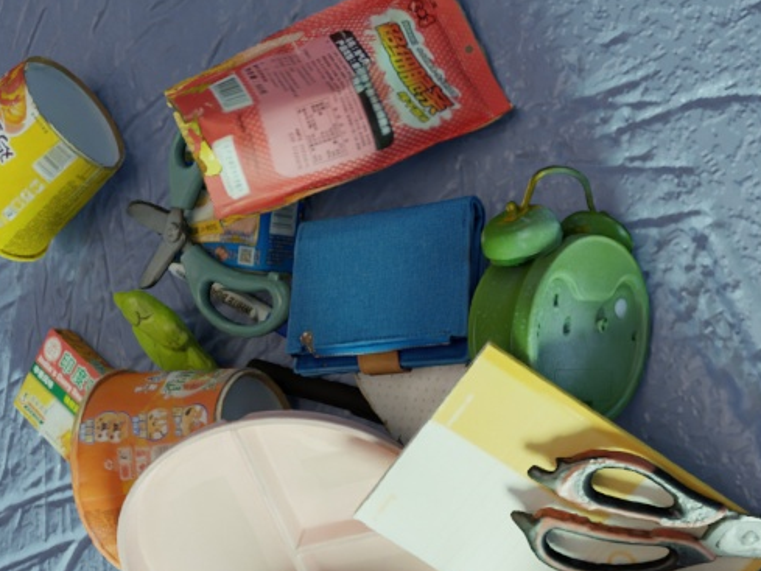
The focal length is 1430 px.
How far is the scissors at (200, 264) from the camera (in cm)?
99.8
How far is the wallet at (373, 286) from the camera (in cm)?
89.8
